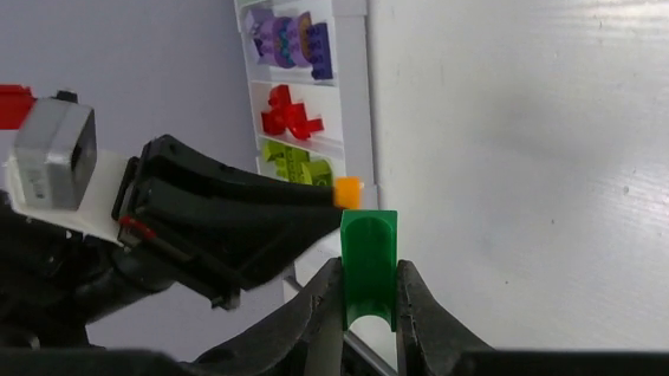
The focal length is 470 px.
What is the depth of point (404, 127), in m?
0.469
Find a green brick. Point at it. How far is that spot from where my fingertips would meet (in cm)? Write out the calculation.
Where the fingertips would meet: at (370, 269), depth ≈ 14.9 cm
Green brick: at (368, 261), depth ≈ 13.5 cm
Forward = object depth - fingertip depth = 13.5 - 14.9 = -1.4 cm
Right of the fingertips ≈ 0.0 cm
Down from the fingertips ≈ -0.4 cm
Total distance = √(forward² + right² + down²) = √((-1.4)² + 0.0² + (-0.4)²) = 1.5 cm
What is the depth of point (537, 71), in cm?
33.0
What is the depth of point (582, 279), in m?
0.342
